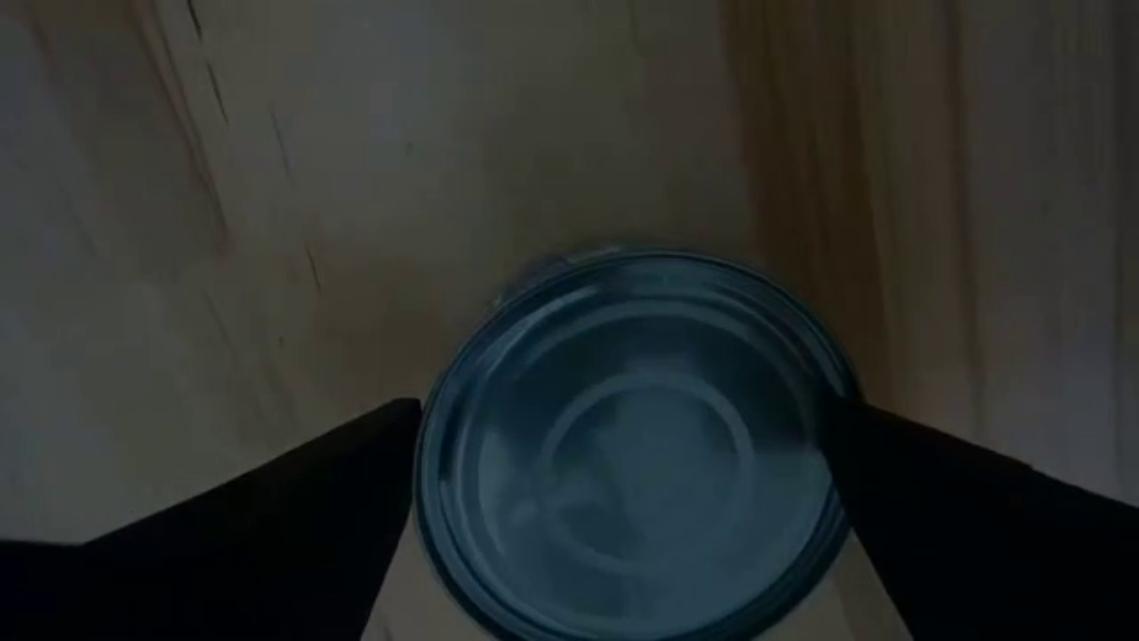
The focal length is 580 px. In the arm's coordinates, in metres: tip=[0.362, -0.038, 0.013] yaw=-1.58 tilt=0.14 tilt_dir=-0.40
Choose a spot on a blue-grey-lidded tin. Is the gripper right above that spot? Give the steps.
Blue-grey-lidded tin: pixel (632, 447)
Going straight down, the gripper lands at: (625, 420)
Offset right in the image ≈ 0.001 m
Offset up in the image ≈ -0.004 m
Image right, in the arm's axes = (cos(yaw), sin(yaw)) = (cos(-1.58), sin(-1.58)) = (-0.009, -1.000)
Image up, in the arm's axes = (-sin(yaw), cos(yaw)) = (1.000, -0.009)
Move = offset right × image right + offset up × image up = 0.001 × (-0.009, -1.000) + (-0.004) × (1.000, -0.009) = (-0.004, -0.001) m
Target = tip + move = (0.362, -0.038) + (-0.004, -0.001) = (0.358, -0.039) m
Distance to move = √((-0.004)² + (-0.001)²) = 0.004 m
Lined up (within 0.02 m)? 0.004 < 0.02, so yes
